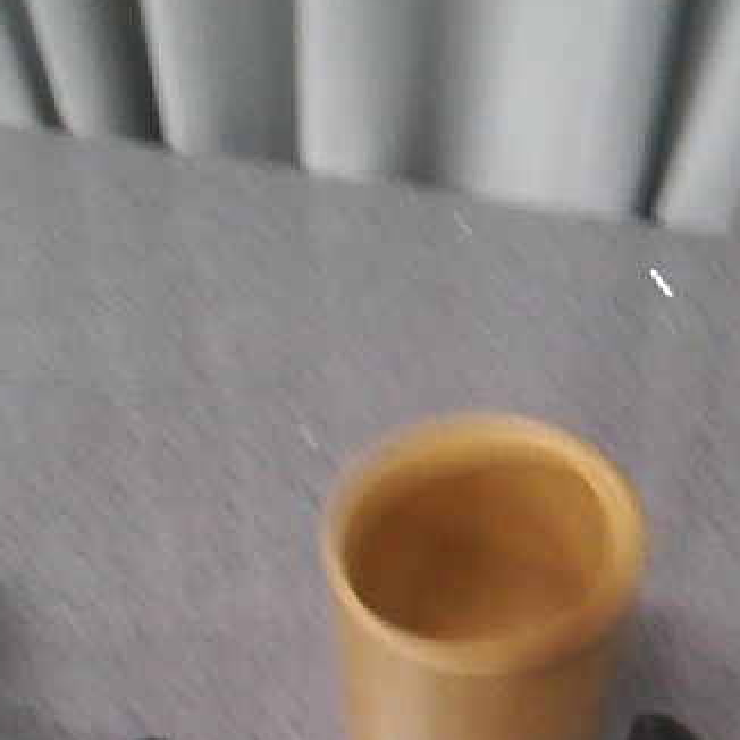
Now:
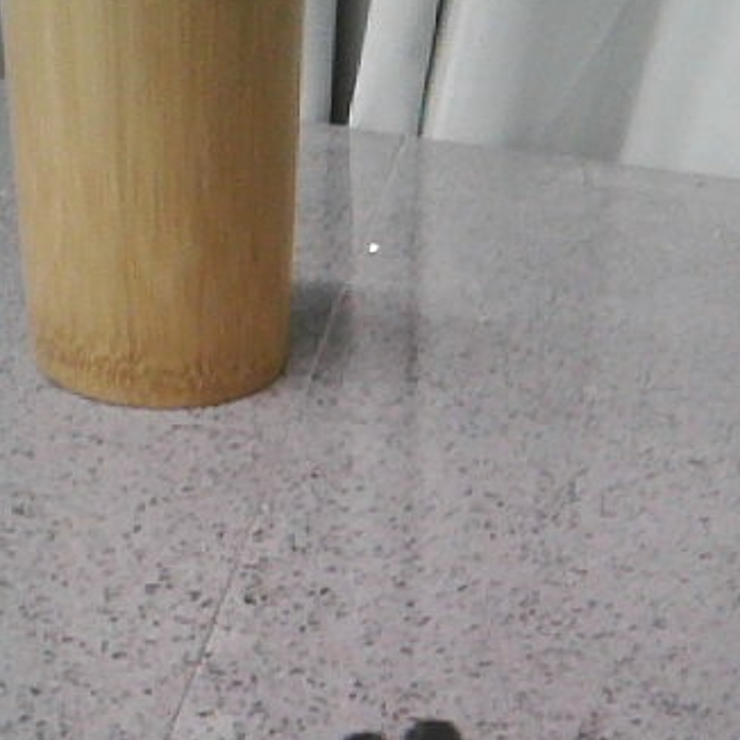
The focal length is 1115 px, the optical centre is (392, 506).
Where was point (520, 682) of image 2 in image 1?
out of view
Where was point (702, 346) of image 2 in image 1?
out of view
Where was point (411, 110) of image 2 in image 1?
[728, 201]
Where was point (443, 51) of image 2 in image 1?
out of view
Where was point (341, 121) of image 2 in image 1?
[645, 203]
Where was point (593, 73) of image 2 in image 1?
out of view
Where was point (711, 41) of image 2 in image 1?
out of view
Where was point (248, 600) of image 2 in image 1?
out of view
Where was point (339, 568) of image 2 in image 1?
out of view
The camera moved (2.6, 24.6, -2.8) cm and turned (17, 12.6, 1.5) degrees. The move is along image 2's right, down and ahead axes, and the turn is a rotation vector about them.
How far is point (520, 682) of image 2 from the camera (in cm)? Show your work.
Match in image 1: out of view, so can't triangulate
Depth ~ 23.9 cm
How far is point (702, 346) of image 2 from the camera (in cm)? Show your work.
Match in image 1: out of view, so can't triangulate
Depth ~ 41.4 cm
